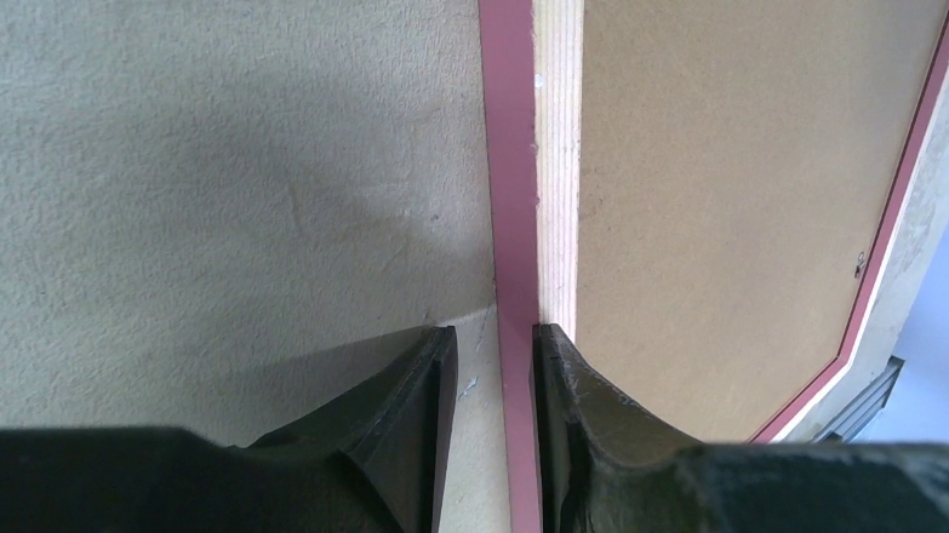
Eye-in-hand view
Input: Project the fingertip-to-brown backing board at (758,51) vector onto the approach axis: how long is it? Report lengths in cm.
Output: 10.0 cm
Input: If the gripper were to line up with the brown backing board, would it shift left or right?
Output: right
